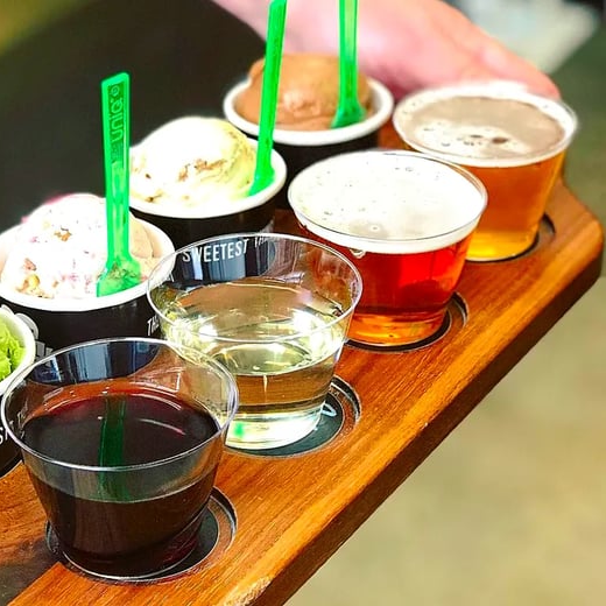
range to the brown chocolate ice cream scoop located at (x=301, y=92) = 793 millimetres
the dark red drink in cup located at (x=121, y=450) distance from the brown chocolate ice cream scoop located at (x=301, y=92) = 272 millimetres
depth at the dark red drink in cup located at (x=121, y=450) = 575 millimetres
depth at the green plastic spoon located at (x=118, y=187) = 638 millimetres
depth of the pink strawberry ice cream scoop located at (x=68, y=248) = 668 millimetres
